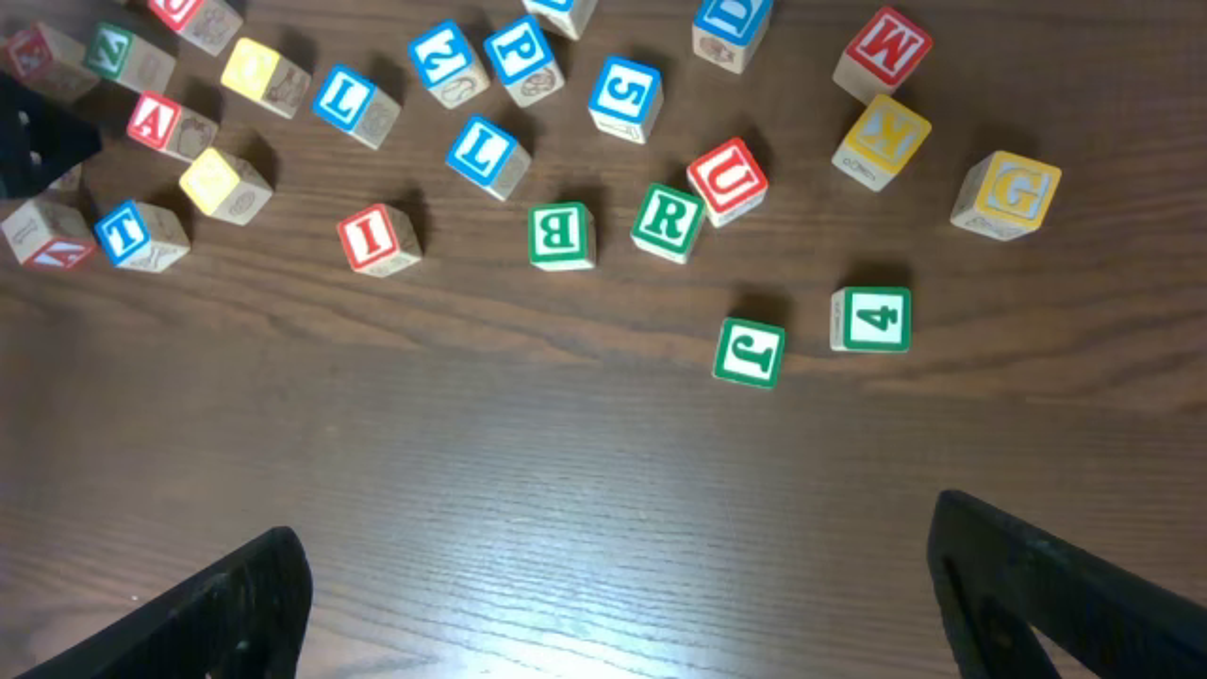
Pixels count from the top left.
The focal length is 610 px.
For the green-framed block at (751, 342), the width is 3.1 cm.
The width of the yellow block at (891, 131) is 2.9 cm.
